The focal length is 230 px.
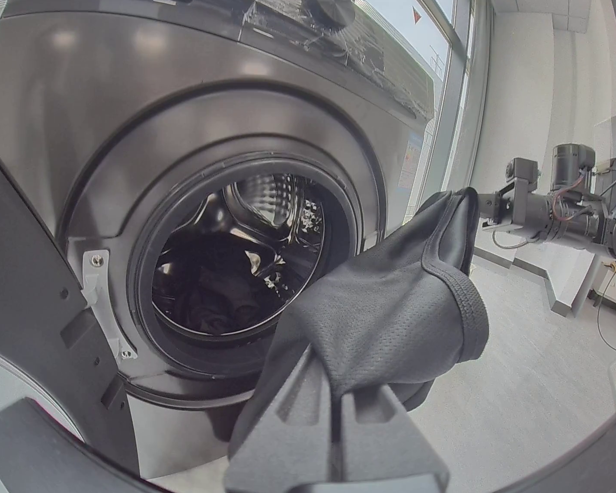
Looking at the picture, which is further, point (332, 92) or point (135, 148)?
point (332, 92)

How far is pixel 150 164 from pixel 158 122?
34 millimetres

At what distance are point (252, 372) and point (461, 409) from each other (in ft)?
2.252

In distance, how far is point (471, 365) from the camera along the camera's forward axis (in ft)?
2.321

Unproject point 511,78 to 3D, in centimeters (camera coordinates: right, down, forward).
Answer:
(188.5, -152.4, 120.9)

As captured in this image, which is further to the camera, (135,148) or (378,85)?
(378,85)

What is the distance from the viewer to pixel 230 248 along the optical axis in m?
0.508

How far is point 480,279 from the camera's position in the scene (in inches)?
58.11

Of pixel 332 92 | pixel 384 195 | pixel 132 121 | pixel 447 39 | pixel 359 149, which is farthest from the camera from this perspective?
pixel 447 39

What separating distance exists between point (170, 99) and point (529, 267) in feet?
9.677

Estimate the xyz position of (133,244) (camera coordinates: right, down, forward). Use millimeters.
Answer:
(-150, 2, 167)

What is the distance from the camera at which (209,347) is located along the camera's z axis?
323 millimetres

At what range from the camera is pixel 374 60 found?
0.697ft

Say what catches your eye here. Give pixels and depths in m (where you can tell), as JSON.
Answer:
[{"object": "drum", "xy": [209, 294], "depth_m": 0.425}, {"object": "garment", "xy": [398, 304]}]

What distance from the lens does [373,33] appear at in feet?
0.663

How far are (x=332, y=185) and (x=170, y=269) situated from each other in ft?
1.379

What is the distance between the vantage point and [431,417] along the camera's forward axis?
0.525 meters

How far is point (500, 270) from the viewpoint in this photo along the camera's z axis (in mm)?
1697
